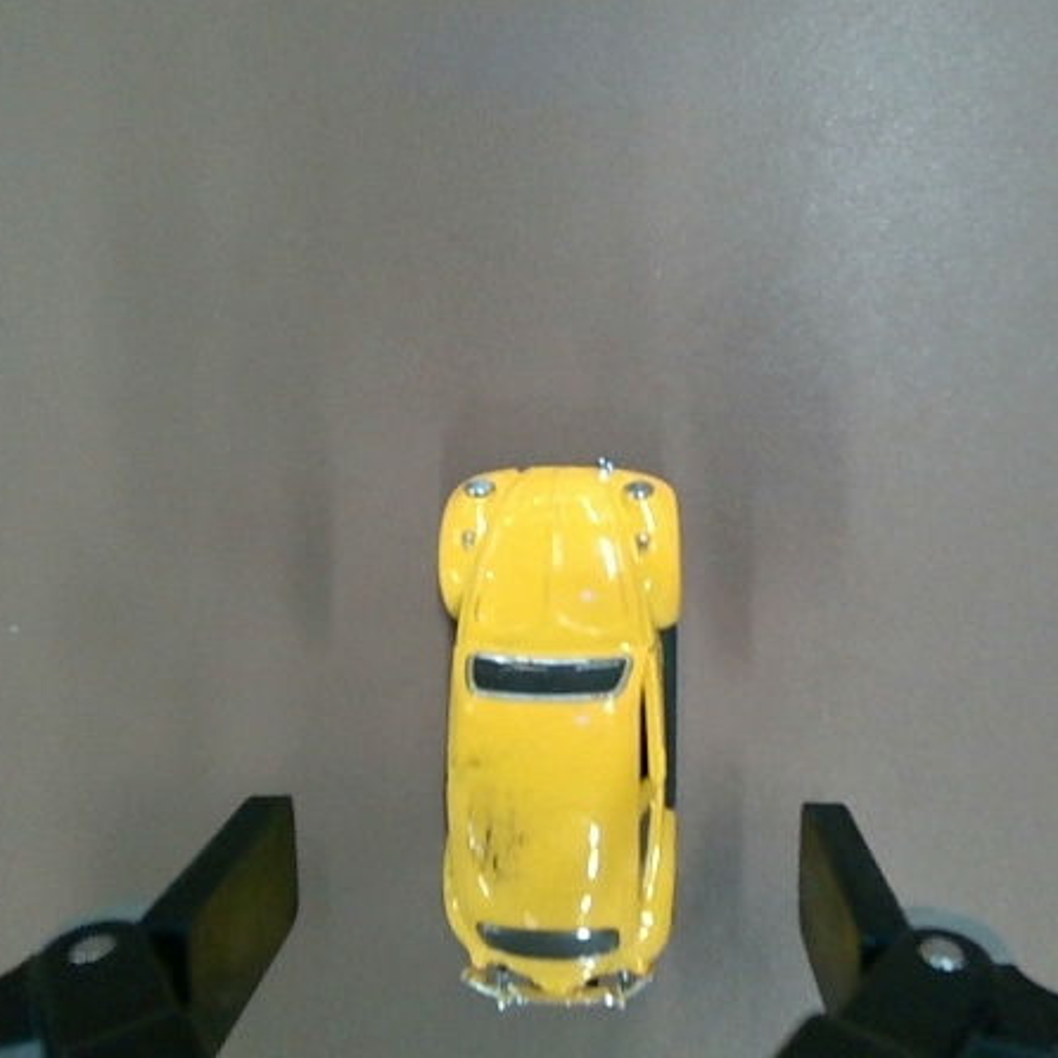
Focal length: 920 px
<question>How much jaw opening does the yellow beetle car @ (558, 553) require?
1) 0.117 meters 2) 0.040 meters 3) 0.069 meters</question>
<answer>2</answer>
